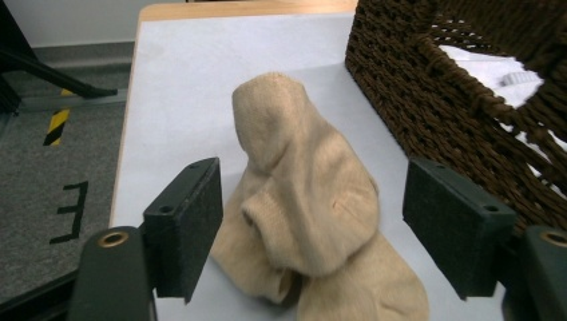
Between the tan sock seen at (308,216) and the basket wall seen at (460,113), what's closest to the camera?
Checking the tan sock seen at (308,216) against the basket wall seen at (460,113), the one with less depth is the tan sock.
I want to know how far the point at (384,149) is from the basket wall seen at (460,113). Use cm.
The estimated distance from the basket wall seen at (460,113) to the point at (384,149) is 6.5 cm.
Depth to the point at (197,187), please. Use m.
The point at (197,187) is at a depth of 0.081 m.
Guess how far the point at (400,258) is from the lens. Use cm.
The distance from the camera to the point at (400,258) is 15.7 cm.
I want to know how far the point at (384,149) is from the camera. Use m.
The camera is separated from the point at (384,149) by 0.225 m.
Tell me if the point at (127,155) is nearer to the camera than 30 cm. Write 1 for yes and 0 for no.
1
